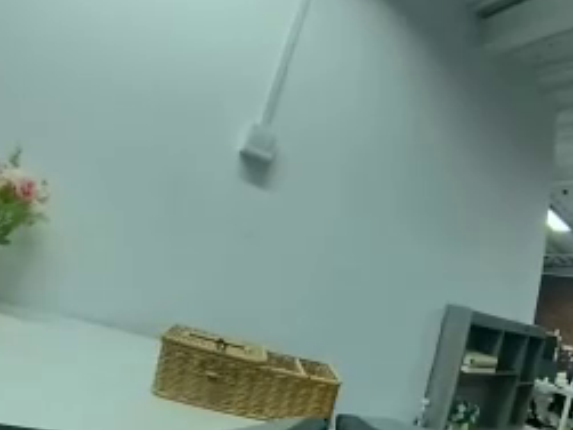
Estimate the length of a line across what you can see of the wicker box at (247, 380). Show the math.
Actual size ≈ 31.0 cm
Endpoints: (157, 358), (335, 403)
Size in the image = sqrt((335 - 157)^2 + (403 - 358)^2) = 184 px
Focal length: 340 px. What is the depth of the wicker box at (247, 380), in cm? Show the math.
Depth = focal length * actual size / size in the image = 340 * 31.0 / 184 = 57.3 cm
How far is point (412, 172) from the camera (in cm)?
141.6
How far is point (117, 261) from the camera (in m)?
0.819
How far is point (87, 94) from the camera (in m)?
0.750
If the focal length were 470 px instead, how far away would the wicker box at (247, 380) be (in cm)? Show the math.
Depth = focal length * actual size / size in the image = 470 * 31.0 / 184 = 79.2 cm
